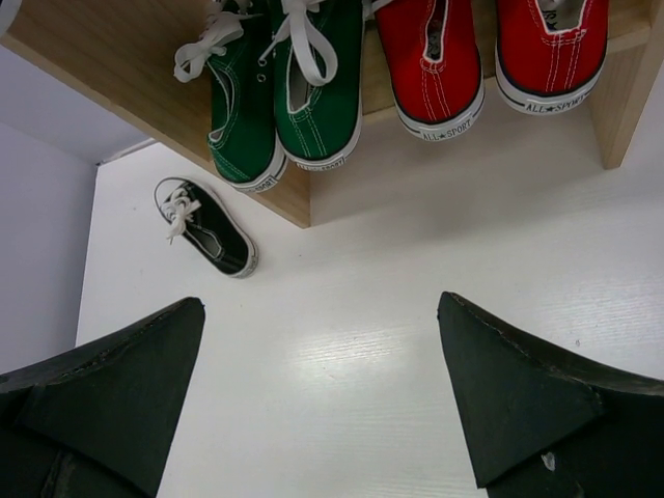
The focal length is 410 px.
**If x runs from the photo's left edge rightward, is the green shoe located at <316, 87>'s x minus the shelved shoe located at <552, 40>'s x negative?**
Yes.

**If someone blew on the shelf board located at <628, 18> from the side facing away from the middle of the photo, which way would it drift in the image, left or right?**
Left.

**In which direction, leftward or rightward from the camera, would a sideways sweep of the green shoe located at <316, 87> bring it into contact with the shelved shoe located at <552, 40>?**
Rightward.

